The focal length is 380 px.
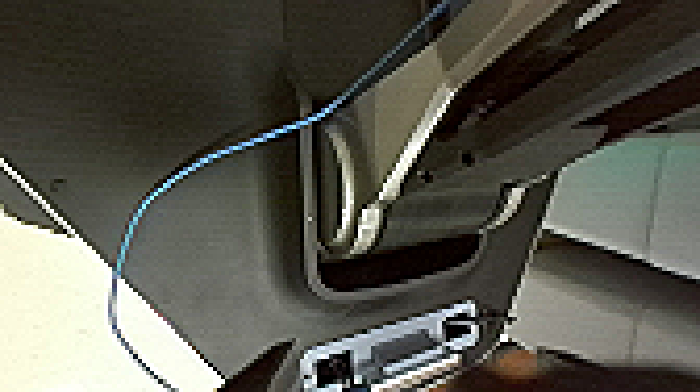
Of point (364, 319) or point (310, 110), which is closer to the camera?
point (310, 110)

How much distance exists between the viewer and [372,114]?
0.260m

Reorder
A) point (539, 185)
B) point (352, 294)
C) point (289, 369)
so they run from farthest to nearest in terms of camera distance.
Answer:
1. point (539, 185)
2. point (352, 294)
3. point (289, 369)

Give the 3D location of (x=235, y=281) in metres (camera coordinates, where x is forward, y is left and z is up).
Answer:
(0.318, 0.096, -0.072)

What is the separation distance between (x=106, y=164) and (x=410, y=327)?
324 mm

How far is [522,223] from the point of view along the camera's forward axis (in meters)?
0.481

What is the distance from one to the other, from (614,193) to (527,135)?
0.609 metres

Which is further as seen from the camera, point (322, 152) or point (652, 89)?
point (322, 152)

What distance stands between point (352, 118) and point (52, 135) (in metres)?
0.212

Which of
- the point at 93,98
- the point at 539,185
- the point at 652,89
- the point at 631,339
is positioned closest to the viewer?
the point at 652,89

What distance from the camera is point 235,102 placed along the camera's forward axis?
1.012 feet

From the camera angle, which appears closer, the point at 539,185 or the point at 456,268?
the point at 456,268

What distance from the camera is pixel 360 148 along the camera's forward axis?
0.273m

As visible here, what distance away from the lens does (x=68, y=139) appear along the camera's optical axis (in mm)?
269

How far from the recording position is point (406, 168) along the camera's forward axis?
0.807 feet

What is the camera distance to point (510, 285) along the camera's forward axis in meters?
0.480

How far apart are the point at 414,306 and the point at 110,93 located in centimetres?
34.2

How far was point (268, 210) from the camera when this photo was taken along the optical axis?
32.1 cm

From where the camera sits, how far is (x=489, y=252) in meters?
0.456

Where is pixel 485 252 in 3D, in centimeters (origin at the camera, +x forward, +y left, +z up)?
(45.2, -16.2, -6.8)

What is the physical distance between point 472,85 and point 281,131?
15.1cm

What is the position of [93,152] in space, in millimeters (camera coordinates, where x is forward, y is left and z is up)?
(275, 187, 32)

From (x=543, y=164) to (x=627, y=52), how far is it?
12.1cm
